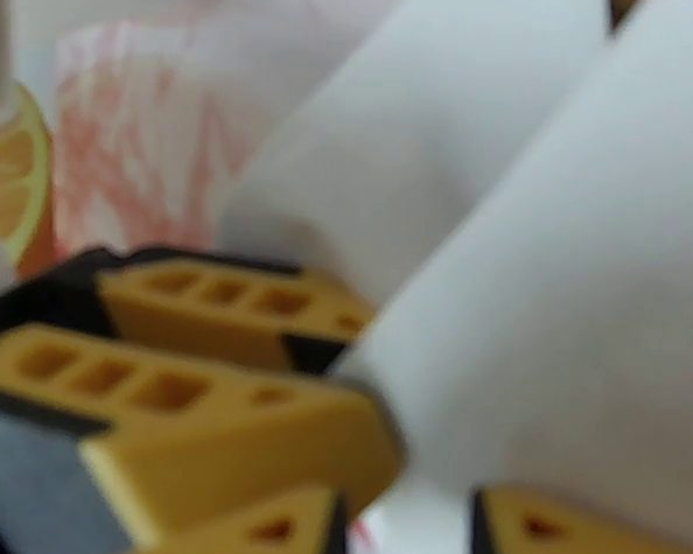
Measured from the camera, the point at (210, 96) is 22cm away.
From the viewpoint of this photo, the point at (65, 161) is 49cm away.
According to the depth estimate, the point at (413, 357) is 10cm from the camera.
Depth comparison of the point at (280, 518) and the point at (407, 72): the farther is the point at (407, 72).
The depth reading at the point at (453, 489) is 11cm.
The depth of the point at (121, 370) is 11cm.
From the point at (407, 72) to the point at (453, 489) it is 7cm.
